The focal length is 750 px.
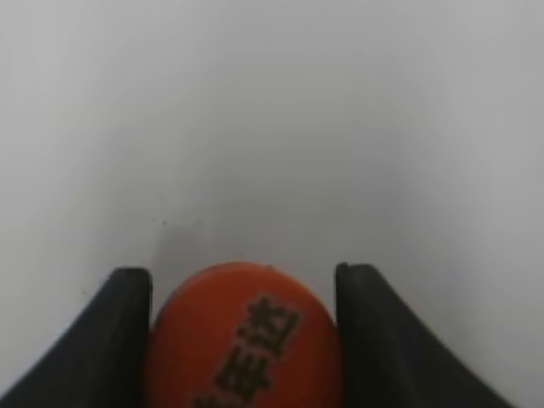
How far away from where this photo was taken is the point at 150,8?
0.165 metres

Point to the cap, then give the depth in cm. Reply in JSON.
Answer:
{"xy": [245, 374], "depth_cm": 9.9}

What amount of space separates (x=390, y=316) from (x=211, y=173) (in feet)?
0.215

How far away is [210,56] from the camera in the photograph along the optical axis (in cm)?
16.3

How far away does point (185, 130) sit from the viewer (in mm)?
158

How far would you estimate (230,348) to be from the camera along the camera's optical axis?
3.91 inches

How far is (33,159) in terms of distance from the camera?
0.155 meters

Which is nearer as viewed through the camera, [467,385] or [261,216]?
[467,385]

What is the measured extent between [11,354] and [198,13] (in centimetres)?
8.1

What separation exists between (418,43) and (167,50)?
2.17 inches

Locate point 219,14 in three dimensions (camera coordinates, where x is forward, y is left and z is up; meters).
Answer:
(0.166, 0.012, 0.042)

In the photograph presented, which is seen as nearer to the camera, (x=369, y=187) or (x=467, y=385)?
(x=467, y=385)

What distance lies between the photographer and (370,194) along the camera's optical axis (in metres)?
0.157

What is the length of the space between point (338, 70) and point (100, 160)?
0.179 ft

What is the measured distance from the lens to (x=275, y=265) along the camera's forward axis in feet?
0.499

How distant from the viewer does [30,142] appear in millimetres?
156

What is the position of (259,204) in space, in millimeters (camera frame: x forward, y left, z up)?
(155, 3, 0)
